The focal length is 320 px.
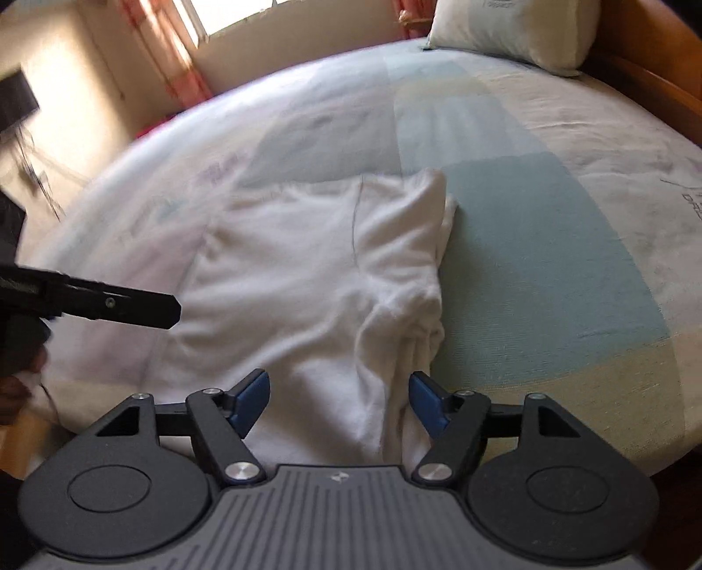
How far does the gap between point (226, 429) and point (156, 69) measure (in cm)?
287.4

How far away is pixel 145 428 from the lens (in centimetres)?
7.2

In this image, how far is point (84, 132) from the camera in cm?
151.1

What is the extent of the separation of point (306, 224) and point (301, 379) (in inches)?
5.70

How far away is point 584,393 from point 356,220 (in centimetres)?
19.7

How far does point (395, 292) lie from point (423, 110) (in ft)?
1.299

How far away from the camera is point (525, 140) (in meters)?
0.304

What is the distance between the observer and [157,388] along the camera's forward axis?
0.229 metres

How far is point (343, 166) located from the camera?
0.371 metres

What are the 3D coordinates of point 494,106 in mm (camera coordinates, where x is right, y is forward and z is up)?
(227, 380, 294)

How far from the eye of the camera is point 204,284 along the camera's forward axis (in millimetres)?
267

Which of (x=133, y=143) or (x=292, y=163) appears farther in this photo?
(x=133, y=143)

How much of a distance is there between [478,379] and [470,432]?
0.350 feet

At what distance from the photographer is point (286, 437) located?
0.530 ft

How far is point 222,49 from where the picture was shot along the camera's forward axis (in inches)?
71.20

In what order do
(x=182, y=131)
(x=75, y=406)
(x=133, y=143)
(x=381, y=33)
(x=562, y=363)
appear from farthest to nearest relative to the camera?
1. (x=133, y=143)
2. (x=381, y=33)
3. (x=182, y=131)
4. (x=75, y=406)
5. (x=562, y=363)

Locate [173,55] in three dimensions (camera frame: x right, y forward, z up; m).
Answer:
(-1.248, 1.686, 1.888)

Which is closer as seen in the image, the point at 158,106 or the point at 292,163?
the point at 292,163

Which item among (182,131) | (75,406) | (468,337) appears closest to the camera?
(468,337)

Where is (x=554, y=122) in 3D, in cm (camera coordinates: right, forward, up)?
(28.4, 31.4, 24.3)

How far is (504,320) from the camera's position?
0.187 m

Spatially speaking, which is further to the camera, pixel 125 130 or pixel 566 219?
pixel 125 130

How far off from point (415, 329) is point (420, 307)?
11 millimetres
